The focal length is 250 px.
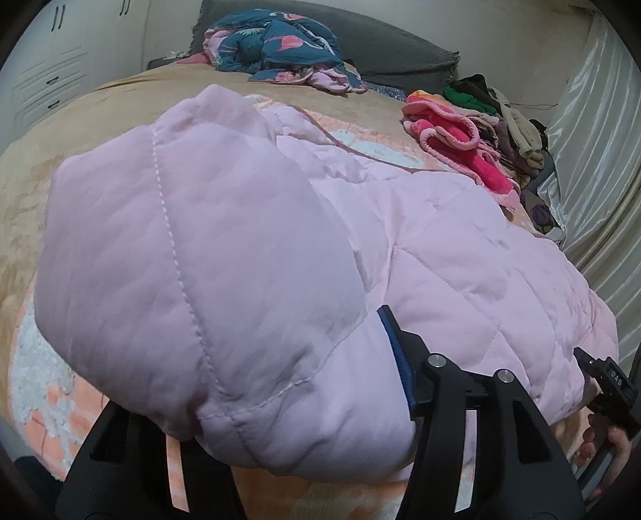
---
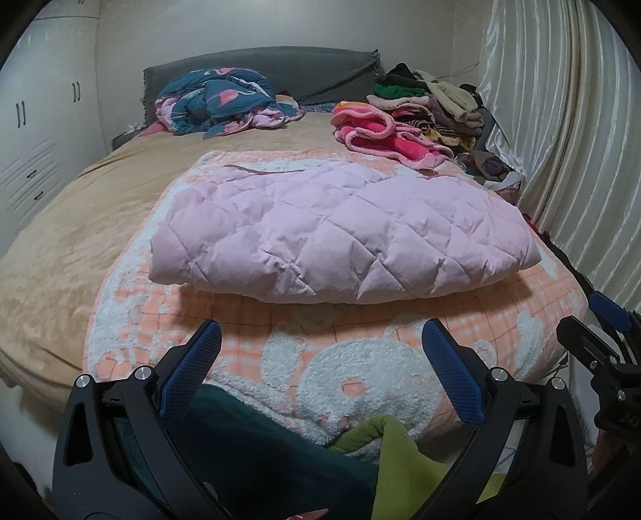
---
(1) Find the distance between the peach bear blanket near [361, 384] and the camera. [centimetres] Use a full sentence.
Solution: Looking through the camera, the peach bear blanket near [361, 384] is about 25.0 centimetres away.
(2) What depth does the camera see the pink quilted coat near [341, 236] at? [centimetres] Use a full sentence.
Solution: The distance between the lens and the pink quilted coat near [341, 236] is 26.9 centimetres.
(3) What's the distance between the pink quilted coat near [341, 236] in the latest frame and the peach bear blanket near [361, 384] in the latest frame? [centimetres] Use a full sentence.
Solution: Measured in 3D, the distance from the pink quilted coat near [341, 236] in the latest frame to the peach bear blanket near [361, 384] in the latest frame is 17.0 centimetres.
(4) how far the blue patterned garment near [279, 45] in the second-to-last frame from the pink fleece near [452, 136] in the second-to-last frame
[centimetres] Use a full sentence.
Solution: Between the blue patterned garment near [279, 45] in the second-to-last frame and the pink fleece near [452, 136] in the second-to-last frame, the distance is 84.2 centimetres.
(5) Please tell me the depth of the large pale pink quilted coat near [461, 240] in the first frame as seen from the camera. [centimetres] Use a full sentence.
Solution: From where the picture was taken, the large pale pink quilted coat near [461, 240] in the first frame is about 13.8 centimetres away.
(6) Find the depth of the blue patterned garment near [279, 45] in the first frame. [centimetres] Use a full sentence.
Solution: The camera is separated from the blue patterned garment near [279, 45] in the first frame by 80.1 centimetres.
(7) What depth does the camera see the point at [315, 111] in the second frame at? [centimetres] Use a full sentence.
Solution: From the lens, the point at [315, 111] in the second frame is about 176.7 centimetres away.
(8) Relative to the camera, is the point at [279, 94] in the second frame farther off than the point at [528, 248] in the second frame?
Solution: Yes.
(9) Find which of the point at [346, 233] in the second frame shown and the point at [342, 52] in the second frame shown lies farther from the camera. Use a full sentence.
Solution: Ranking the point at [346, 233] in the second frame shown and the point at [342, 52] in the second frame shown by depth, the farther comes out as the point at [342, 52] in the second frame shown.
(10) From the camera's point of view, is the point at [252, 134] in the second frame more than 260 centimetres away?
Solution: No.
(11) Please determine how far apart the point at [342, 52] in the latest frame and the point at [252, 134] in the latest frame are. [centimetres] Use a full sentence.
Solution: The point at [252, 134] in the latest frame lies at a distance from the point at [342, 52] in the latest frame of about 147.4 centimetres.
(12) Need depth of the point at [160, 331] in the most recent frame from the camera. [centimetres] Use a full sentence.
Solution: The distance between the lens and the point at [160, 331] in the most recent frame is 25.6 centimetres.
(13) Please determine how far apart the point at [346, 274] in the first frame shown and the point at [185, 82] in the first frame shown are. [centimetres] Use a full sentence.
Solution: distance from the point at [346, 274] in the first frame shown to the point at [185, 82] in the first frame shown is roughly 108.1 centimetres
